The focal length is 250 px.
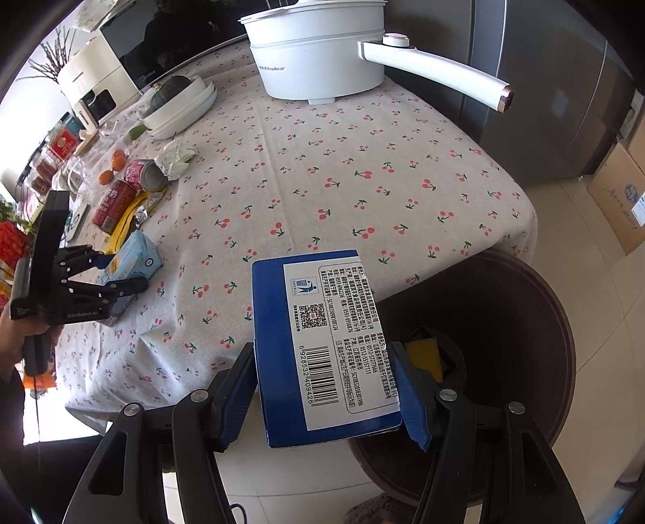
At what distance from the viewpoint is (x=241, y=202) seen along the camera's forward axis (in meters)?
0.246

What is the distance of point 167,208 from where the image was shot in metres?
0.287

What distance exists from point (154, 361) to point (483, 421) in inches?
11.06

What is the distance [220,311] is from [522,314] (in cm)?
32.8

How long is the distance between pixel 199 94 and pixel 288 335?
1.668 feet

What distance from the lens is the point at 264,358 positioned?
0.099 meters

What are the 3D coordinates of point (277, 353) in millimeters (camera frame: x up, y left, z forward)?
(-29, 20, 100)

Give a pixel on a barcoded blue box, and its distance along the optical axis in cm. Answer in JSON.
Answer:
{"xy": [323, 342], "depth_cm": 10.3}

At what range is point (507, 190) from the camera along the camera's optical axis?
0.671 feet

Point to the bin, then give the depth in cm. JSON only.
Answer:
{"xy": [503, 342], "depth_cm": 28.0}

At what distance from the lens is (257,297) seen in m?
0.113

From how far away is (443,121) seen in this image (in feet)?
0.872

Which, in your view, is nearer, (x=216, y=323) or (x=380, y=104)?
(x=216, y=323)

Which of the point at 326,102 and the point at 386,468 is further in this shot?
the point at 326,102

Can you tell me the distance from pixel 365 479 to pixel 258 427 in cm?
25.0

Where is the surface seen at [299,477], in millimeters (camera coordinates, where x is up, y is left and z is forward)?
(-408, 52, 403)

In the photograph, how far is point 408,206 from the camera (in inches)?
8.31

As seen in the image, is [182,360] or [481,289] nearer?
[182,360]

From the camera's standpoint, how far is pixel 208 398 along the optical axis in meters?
0.070
